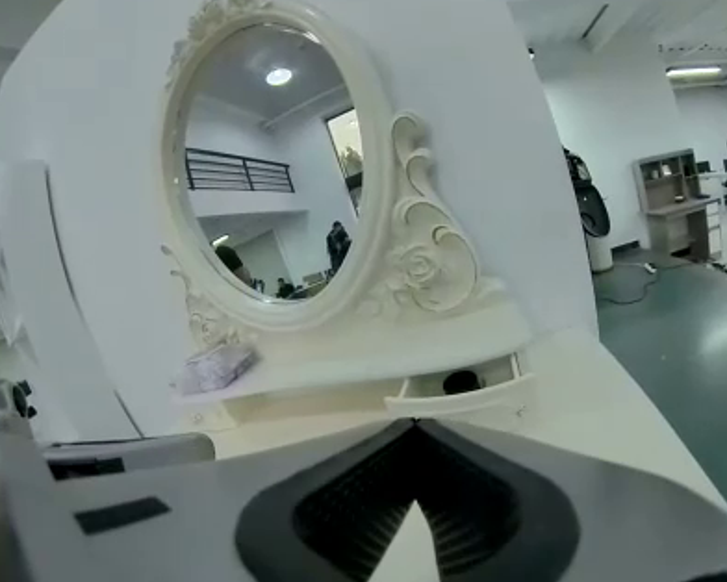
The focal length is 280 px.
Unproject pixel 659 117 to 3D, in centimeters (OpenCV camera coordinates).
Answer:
(324.7, -201.4, 174.9)

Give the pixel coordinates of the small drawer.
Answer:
(459, 390)

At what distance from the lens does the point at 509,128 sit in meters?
0.350

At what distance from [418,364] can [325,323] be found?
22.5 cm

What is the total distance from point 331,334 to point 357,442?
0.437 metres

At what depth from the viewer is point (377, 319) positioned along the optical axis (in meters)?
0.482

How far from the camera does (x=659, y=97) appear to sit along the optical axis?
1.675m

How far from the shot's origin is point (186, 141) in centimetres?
55.1

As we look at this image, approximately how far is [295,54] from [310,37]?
0.137ft

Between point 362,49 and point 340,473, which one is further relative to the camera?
point 362,49

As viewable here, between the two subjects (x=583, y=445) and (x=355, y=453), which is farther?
(x=583, y=445)

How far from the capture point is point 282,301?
1.831 ft

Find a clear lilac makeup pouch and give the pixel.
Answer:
(219, 371)

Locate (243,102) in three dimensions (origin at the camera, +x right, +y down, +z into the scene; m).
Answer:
(-0.250, -0.364, 0.488)

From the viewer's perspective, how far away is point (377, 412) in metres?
0.427

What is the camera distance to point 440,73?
35.3 cm

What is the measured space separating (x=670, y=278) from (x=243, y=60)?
302.1 cm

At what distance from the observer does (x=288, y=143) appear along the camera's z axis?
0.480 m

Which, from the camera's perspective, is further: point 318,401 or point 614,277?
point 614,277
